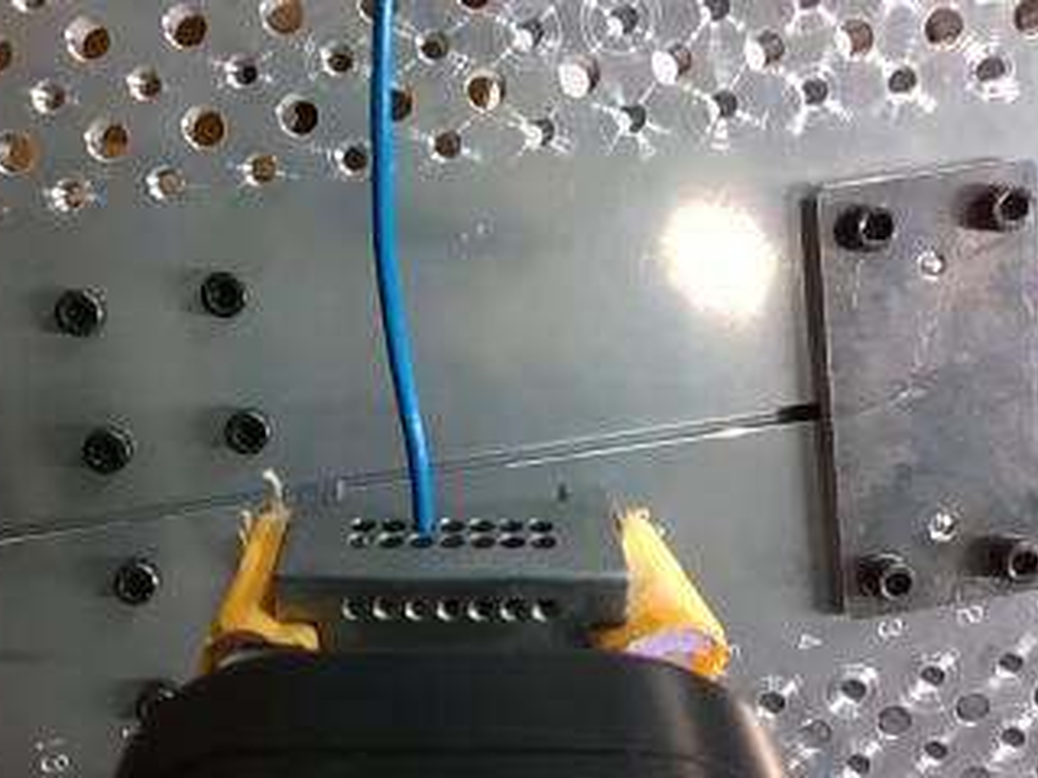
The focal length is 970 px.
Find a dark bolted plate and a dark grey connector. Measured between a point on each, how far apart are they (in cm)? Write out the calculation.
Dark bolted plate: pixel (935, 380), depth ≈ 22.1 cm
Dark grey connector: pixel (449, 562), depth ≈ 11.3 cm
Gap across the image ≈ 11.4 cm
Depth gap = 22.1 − 11.3 = 10.8 cm
Distance = √(gap across the image² + depth gap²) = √(11.4² + 10.8²) = 15.7 cm
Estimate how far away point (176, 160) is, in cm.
20.6
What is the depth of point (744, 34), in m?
0.209
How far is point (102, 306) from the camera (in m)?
0.209
